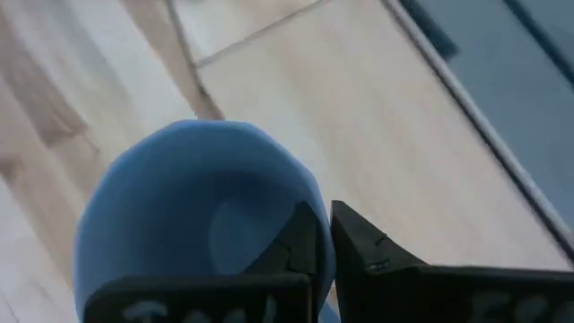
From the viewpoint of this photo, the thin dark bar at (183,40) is 306 millimeters away.
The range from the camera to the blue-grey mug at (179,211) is 132 millimeters.
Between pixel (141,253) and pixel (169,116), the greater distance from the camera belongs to pixel (169,116).
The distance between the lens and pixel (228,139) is 114 millimeters.
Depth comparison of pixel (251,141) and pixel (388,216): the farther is pixel (388,216).
